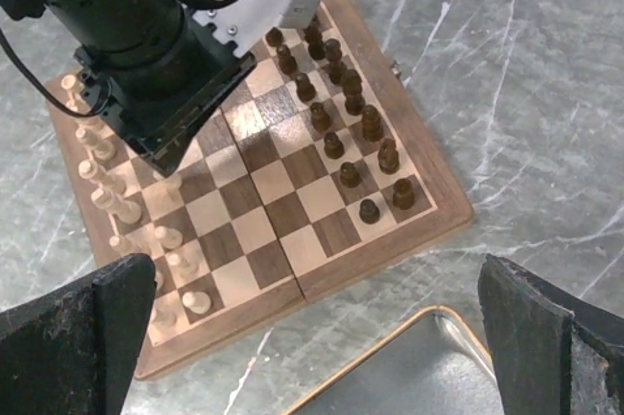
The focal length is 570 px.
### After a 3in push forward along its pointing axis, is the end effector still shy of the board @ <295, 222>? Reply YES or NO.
YES.

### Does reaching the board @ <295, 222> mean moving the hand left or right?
Left, that's it.

